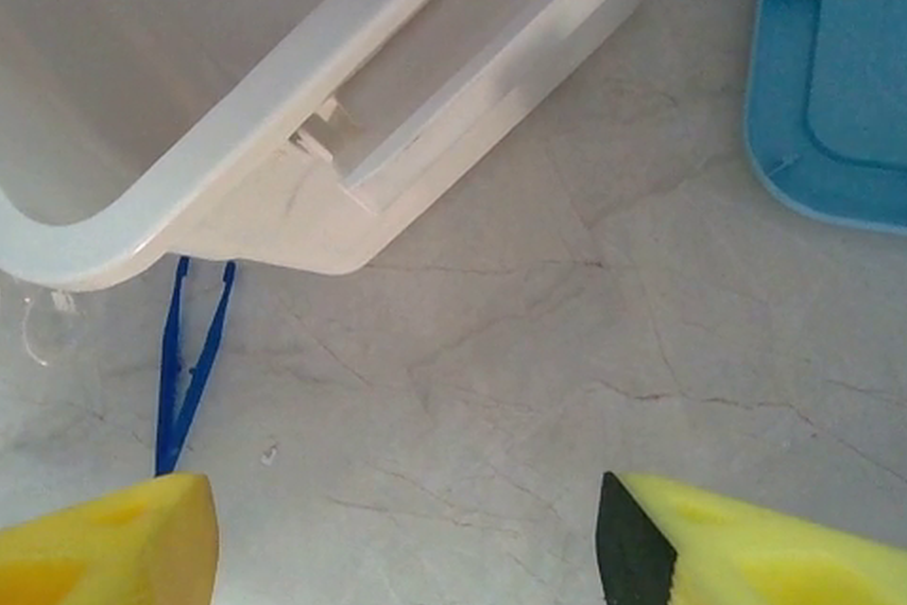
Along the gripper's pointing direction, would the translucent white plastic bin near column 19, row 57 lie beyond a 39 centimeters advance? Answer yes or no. no
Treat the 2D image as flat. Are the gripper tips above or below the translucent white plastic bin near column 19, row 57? below
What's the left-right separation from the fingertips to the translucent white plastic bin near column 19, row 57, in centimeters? left by 13 centimeters
